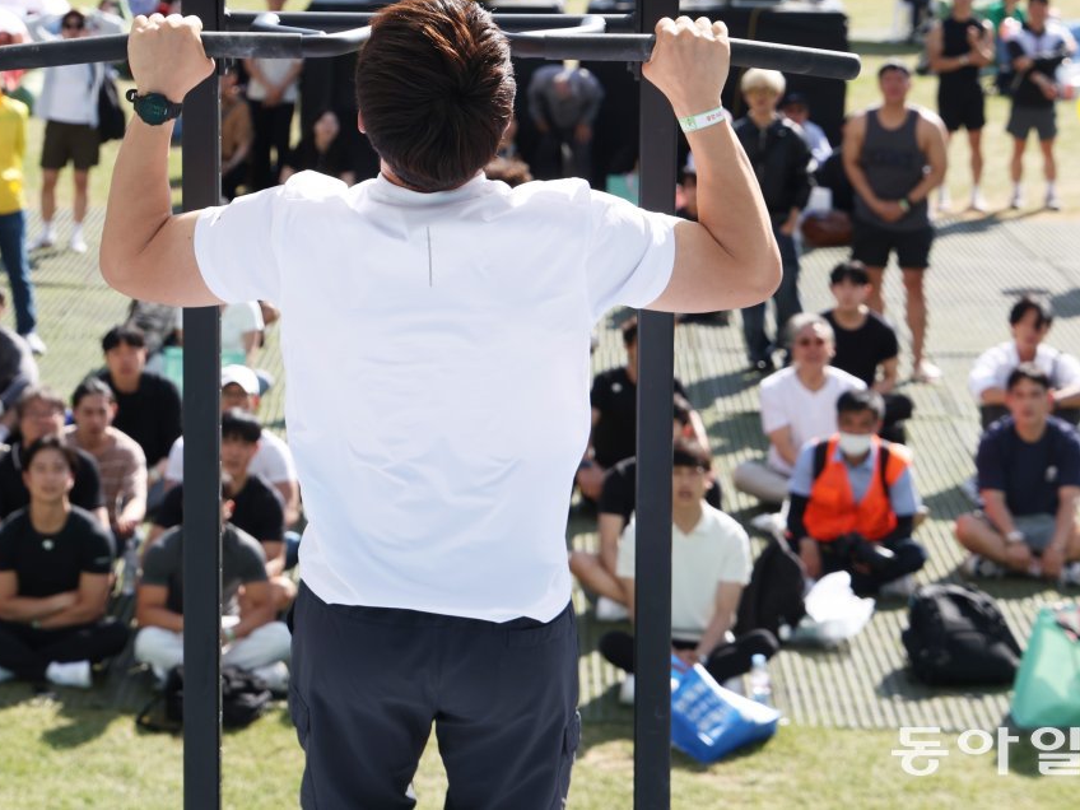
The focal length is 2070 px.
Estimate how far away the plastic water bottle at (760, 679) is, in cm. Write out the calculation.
Endpoints: (755, 653), (762, 703)
Physical span: about 17.8 cm
Span in pixels = sqrt((762 - 755)^2 + (703 - 653)^2) = 50 px
Distance = focal length * physical span / span in pixels = 2070 * 17.8 / 50 = 736.9 cm
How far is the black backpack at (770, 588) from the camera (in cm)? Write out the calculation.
Endpoints: (771, 540), (739, 636)
Physical span: about 37.9 cm
Span in pixels = sqrt((771 - 739)^2 + (636 - 540)^2) = 101 px
Distance = focal length * physical span / span in pixels = 2070 * 37.9 / 101 = 776.8 cm
